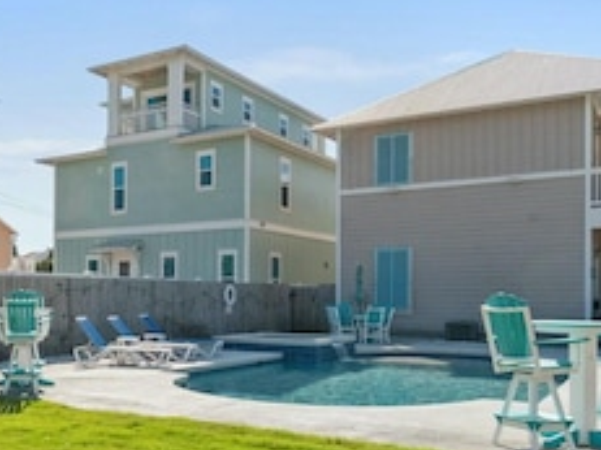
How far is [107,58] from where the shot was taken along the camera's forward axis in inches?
1055

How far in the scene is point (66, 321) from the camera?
15821 mm

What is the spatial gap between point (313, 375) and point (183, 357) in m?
2.41

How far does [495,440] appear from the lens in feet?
23.3

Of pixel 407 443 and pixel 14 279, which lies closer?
pixel 407 443

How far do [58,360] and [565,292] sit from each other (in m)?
12.4

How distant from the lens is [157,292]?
19.0 meters

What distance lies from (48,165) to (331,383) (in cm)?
1858

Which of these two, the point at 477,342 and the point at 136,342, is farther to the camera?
the point at 477,342

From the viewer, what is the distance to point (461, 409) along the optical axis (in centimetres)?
935

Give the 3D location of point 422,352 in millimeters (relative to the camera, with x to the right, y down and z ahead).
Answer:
(2520, 2832, 18411)

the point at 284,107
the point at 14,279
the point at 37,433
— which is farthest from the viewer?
the point at 284,107

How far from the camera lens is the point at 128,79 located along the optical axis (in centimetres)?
2786

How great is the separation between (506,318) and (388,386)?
5876mm

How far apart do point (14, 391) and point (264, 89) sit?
76.0 feet

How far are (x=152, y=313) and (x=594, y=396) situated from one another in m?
12.8

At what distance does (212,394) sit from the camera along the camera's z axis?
421 inches

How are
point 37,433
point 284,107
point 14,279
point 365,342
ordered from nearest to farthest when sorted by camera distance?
point 37,433, point 14,279, point 365,342, point 284,107

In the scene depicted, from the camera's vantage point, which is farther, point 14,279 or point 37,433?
point 14,279

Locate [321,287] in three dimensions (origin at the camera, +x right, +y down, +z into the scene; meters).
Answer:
(0.51, 2.03, 26.25)

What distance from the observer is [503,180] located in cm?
2189

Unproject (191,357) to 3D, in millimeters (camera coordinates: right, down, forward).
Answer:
(-2046, 2469, 14759)

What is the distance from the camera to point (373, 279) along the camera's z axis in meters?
23.0
